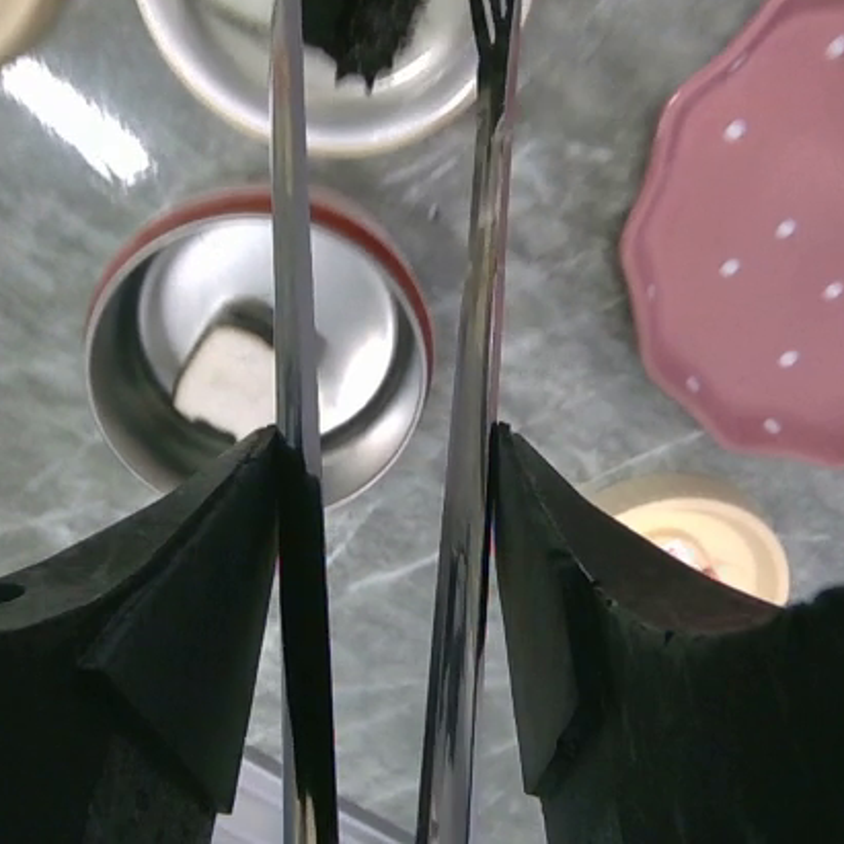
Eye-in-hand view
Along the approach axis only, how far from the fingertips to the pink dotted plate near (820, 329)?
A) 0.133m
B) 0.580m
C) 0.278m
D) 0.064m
A)
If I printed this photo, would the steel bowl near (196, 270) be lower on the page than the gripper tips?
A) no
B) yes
A)
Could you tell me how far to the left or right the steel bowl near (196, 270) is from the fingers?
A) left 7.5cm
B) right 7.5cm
A)
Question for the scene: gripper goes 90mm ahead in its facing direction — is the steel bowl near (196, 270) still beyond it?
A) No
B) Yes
B)
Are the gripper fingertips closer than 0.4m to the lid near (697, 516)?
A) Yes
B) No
A)
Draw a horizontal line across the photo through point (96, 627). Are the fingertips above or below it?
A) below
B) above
B)
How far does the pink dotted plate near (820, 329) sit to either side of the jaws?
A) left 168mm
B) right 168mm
B)
